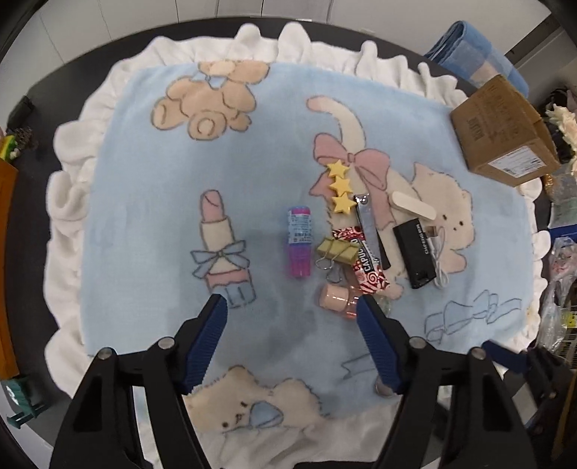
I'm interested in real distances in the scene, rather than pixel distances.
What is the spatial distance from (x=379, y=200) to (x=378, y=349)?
0.147m

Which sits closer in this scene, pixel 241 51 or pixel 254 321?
pixel 254 321

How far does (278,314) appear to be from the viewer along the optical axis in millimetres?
163

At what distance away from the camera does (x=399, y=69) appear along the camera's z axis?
0.780ft

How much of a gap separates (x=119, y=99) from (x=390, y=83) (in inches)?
12.99

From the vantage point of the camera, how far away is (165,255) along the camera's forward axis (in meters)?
0.153

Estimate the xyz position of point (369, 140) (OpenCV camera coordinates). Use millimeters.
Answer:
(81, -95, 206)

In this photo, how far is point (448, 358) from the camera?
0.061 metres

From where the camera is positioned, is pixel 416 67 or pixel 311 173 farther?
pixel 416 67

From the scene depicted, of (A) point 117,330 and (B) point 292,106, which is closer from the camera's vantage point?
(A) point 117,330

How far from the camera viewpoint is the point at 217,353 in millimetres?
149

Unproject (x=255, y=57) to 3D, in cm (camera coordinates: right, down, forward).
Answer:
(-3.9, -20.6, 20.5)

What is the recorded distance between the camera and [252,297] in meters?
0.162

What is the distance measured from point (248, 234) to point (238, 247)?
13mm

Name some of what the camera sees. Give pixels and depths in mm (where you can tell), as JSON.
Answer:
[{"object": "purple lip balm", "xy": [300, 244], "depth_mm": 168}, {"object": "white cable", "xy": [433, 245]}, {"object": "nail clipper", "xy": [369, 229], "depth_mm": 183}, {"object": "small pink bottle", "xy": [337, 298], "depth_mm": 157}, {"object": "nail file", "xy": [413, 205], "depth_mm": 196}, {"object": "yellow star clip", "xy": [341, 188], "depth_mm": 185}]

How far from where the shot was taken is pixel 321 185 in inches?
7.41

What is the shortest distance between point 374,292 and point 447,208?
143mm

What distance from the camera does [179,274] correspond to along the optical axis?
0.504ft
